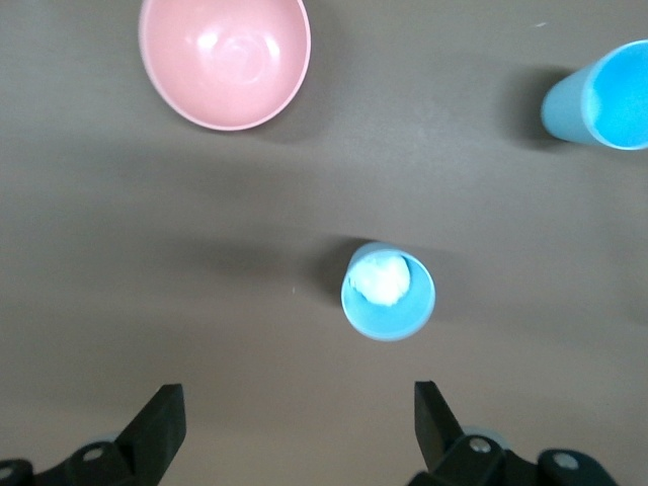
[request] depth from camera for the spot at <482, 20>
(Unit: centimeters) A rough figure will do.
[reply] Approx. 35 centimeters
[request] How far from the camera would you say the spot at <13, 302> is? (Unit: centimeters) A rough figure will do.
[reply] Approx. 41 centimeters
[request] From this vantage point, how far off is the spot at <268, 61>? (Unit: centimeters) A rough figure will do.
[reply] Approx. 34 centimeters
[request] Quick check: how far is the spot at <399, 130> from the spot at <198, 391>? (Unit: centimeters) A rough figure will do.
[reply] Approx. 35 centimeters
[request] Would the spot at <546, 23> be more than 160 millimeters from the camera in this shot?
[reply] Yes
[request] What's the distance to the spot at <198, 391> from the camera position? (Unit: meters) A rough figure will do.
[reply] Approx. 0.43 meters
